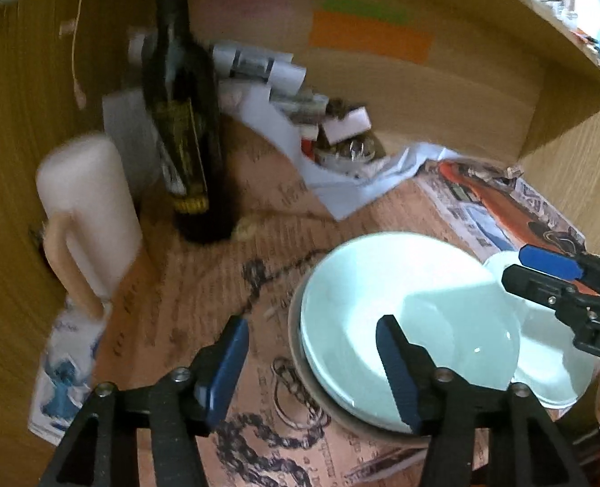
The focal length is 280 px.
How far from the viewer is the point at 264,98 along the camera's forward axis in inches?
11.04

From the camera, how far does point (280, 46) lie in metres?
0.343

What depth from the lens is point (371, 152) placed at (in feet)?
1.323

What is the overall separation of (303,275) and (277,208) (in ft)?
0.306

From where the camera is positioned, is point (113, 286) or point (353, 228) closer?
point (113, 286)

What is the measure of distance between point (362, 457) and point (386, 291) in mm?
123

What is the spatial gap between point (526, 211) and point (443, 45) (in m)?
0.358

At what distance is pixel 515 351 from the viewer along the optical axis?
0.396ft

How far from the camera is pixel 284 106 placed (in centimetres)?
30.1

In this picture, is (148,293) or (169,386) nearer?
(169,386)

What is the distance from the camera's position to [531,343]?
0.188m

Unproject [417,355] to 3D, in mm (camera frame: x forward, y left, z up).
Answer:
(84, -40, -39)

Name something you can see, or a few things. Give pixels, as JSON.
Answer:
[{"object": "bowl", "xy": [408, 333]}]

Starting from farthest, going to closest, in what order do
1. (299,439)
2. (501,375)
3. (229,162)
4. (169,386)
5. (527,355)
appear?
1. (229,162)
2. (527,355)
3. (299,439)
4. (501,375)
5. (169,386)

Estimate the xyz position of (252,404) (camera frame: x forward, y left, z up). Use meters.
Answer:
(0.162, 0.033, -0.108)

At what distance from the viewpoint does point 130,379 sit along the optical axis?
0.170 metres

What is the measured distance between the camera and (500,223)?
369 millimetres

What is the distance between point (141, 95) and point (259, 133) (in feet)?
0.452
